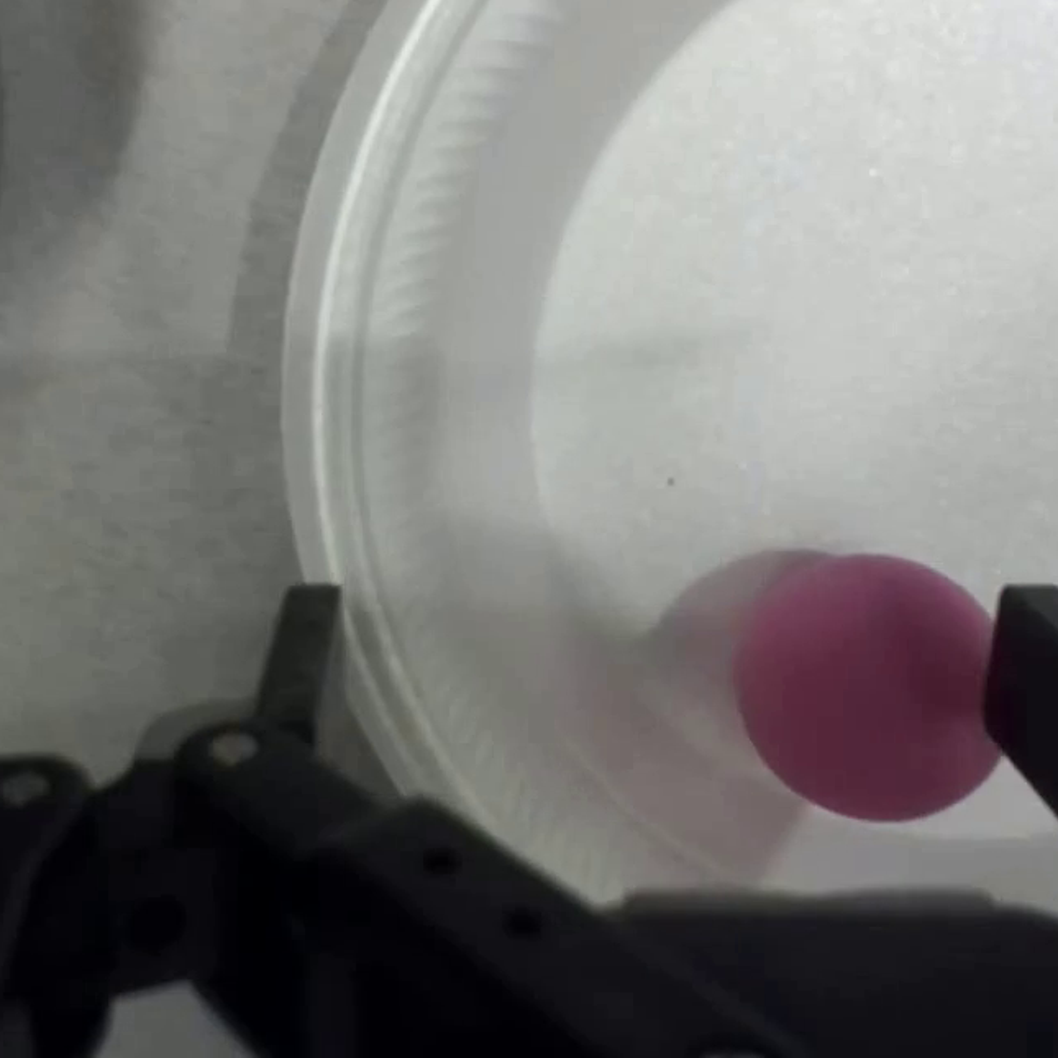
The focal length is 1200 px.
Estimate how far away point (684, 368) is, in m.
0.197
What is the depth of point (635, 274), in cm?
19.3
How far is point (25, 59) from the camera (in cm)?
18.8
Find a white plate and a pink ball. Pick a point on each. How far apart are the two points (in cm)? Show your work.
White plate: pixel (1016, 287), depth ≈ 19.4 cm
Pink ball: pixel (865, 691), depth ≈ 18.1 cm
Gap in the image plane ≈ 6.9 cm
Depth gap = 19.4 - 18.1 = 1.3 cm
Total distance = √(gap in the image plane² + depth gap²) = √(6.9² + 1.3²) = 7.0 cm
